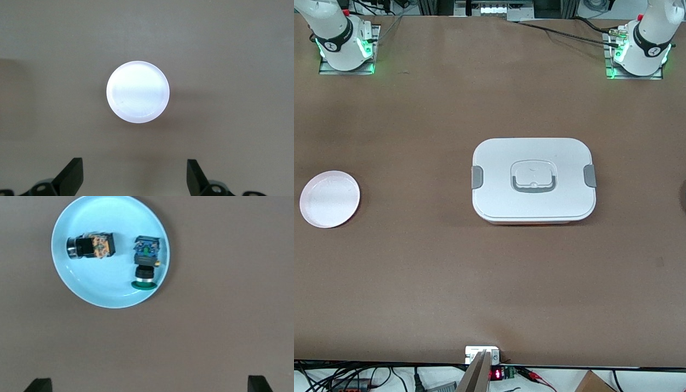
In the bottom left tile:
The lateral offset of the light blue plate at pixel 93,283 from the gripper fingertips is 0.119 metres left.
To grasp the orange switch at pixel 91,246, the jaws have to slide left.
Aligning the fingers with the orange switch at pixel 91,246, as seen in the wrist camera, takes a vertical move of 0.051 metres up.
Only counting the approach direction, the orange switch at pixel 91,246 is forward of the fingertip plane by 0.335 metres.
The light blue plate at pixel 93,283 has a depth from the camera of 0.534 metres.
